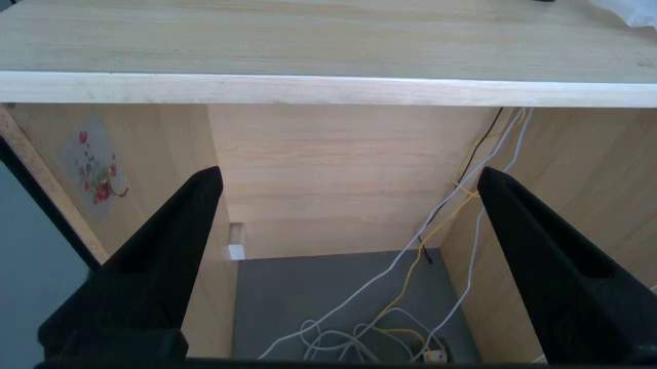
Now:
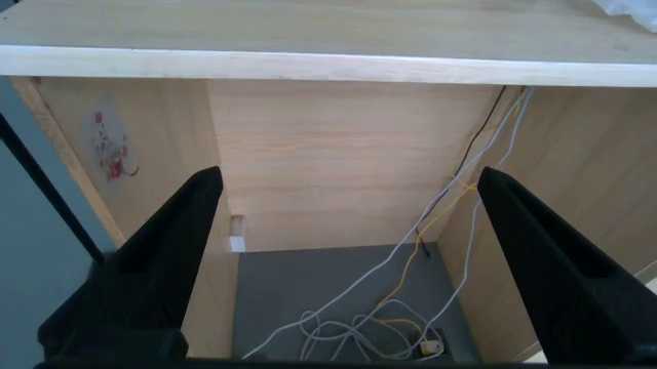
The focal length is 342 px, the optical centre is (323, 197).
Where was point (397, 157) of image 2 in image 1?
[400, 164]
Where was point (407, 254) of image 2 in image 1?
[409, 261]
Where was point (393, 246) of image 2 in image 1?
[396, 253]
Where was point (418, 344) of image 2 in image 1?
[421, 355]
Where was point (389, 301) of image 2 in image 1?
[391, 310]
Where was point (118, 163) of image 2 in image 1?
[106, 184]
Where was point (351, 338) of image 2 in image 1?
[352, 348]
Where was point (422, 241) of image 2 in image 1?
[424, 247]
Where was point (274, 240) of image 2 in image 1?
[274, 247]
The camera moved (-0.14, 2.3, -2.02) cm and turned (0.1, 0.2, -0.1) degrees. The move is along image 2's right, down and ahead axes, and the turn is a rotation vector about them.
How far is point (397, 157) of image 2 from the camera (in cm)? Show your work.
Same point in image 1: (400, 164)
Lens distortion: small
Without the rotation = (400, 164) rotated by (-0.1, -0.2, 0.1) degrees = (399, 165)
Disparity in y = 165 - 157 = 8 px, too small to triangulate
Depth: about 91.5 cm
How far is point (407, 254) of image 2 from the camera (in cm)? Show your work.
Same point in image 1: (409, 261)
Lens distortion: small
Without the rotation = (409, 261) rotated by (-0.1, -0.2, 0.1) degrees = (408, 262)
Disparity in y = 262 - 254 = 8 px, too small to triangulate
Depth: about 119.1 cm
